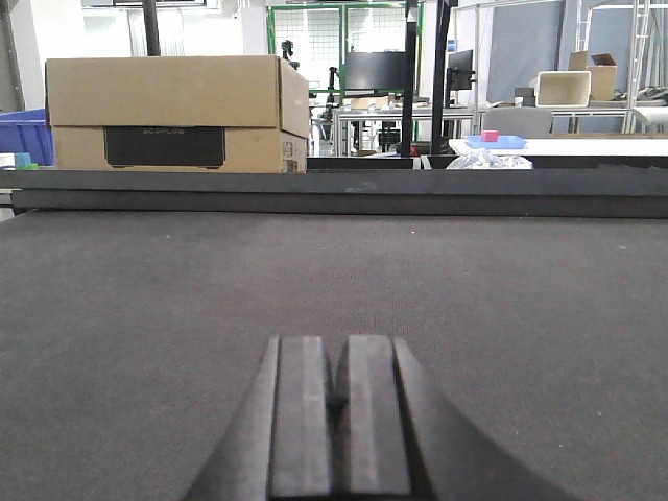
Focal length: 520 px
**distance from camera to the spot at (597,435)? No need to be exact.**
Looks like 36 cm.

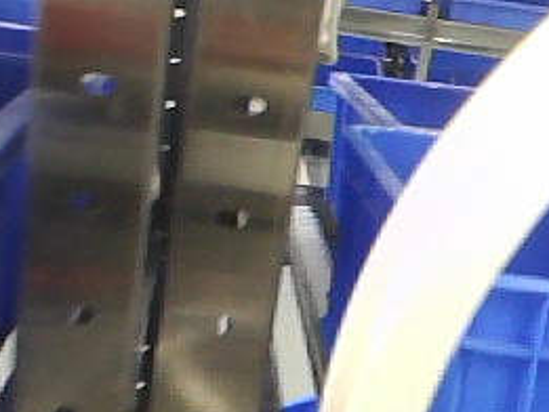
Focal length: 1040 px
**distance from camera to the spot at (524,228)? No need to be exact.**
Looks like 10 cm.

